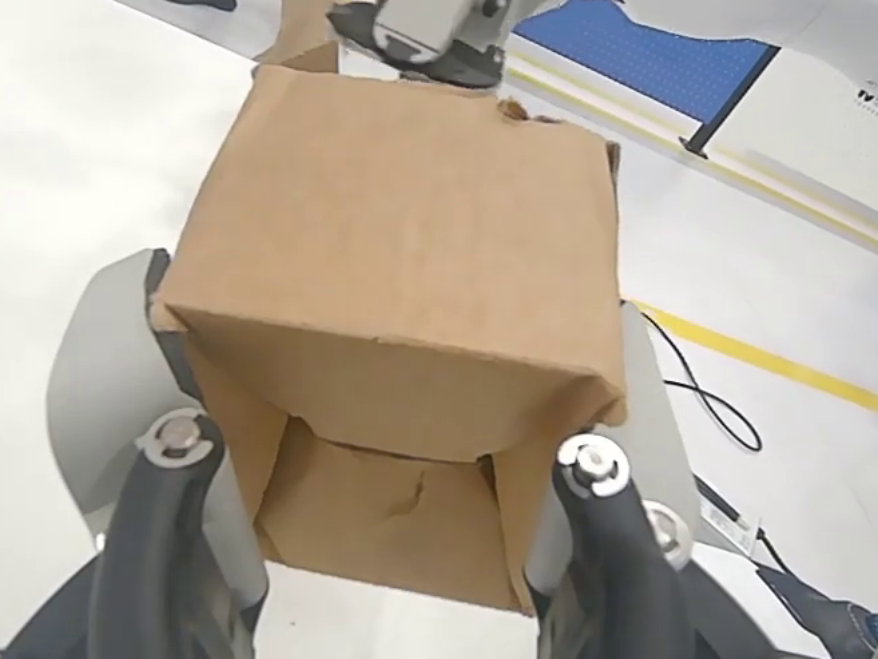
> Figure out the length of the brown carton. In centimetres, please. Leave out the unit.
10.8
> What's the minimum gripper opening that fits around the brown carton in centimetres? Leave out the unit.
7.6
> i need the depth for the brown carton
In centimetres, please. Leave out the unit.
10.6
